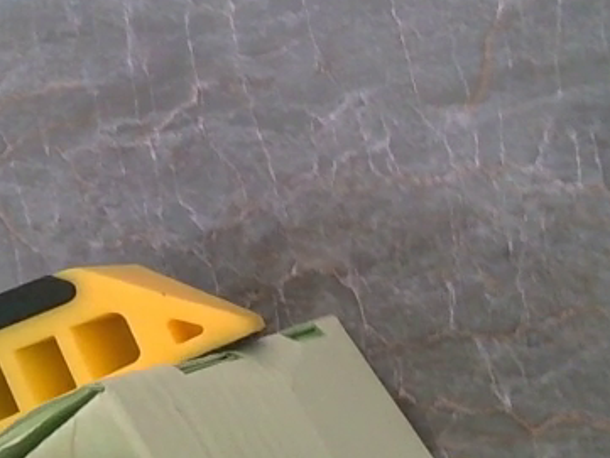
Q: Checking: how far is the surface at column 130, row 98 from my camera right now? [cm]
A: 20.0
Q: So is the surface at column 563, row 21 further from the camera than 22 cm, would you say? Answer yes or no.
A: No.
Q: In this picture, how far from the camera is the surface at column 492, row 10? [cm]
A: 15.9
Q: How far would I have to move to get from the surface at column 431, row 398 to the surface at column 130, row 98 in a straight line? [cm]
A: 12.3
